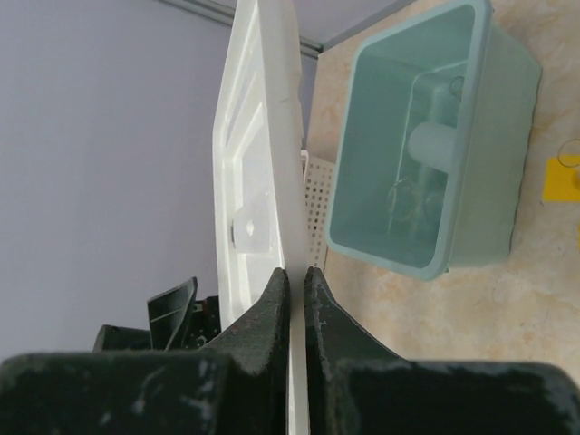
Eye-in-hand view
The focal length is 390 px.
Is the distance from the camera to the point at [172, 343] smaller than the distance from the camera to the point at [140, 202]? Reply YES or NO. YES
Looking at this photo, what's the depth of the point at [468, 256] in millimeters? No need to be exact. 396
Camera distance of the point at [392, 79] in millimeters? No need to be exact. 553
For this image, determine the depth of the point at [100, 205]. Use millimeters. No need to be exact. 807
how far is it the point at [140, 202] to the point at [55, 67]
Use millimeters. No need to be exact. 293
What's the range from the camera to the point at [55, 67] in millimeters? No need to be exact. 758
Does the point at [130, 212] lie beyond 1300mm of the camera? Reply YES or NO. NO
